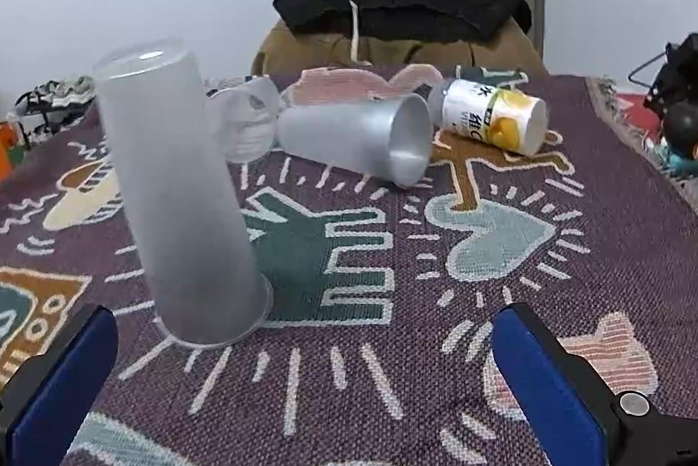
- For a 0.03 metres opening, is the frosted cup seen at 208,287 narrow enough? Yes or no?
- No.
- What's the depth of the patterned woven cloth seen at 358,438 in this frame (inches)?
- That's 8.3 inches.
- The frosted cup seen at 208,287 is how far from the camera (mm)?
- It's roughly 261 millimetres from the lens.
